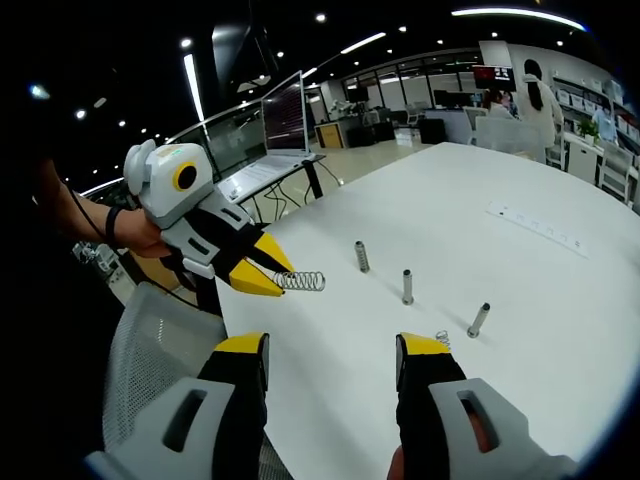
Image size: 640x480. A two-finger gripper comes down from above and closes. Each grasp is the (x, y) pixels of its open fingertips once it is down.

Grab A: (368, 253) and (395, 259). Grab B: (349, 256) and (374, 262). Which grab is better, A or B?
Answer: B

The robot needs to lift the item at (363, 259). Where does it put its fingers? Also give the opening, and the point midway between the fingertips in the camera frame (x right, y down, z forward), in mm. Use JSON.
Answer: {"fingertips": [[353, 250], [370, 267]], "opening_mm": 55, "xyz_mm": [54, 22, 340]}

